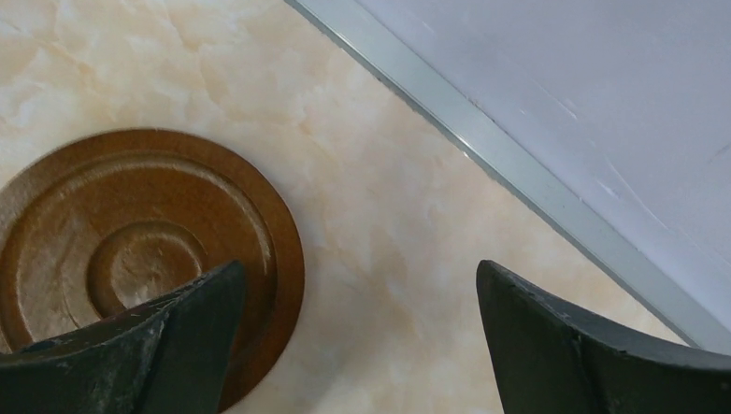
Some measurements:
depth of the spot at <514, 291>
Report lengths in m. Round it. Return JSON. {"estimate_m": 0.11}
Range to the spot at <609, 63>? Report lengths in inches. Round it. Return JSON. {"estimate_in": 6}
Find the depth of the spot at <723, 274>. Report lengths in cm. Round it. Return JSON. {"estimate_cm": 21}
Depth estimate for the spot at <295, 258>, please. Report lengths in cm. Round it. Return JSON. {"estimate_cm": 16}
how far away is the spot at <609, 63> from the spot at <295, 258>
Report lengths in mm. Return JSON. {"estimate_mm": 143}
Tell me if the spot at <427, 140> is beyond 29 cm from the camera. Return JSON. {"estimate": false}
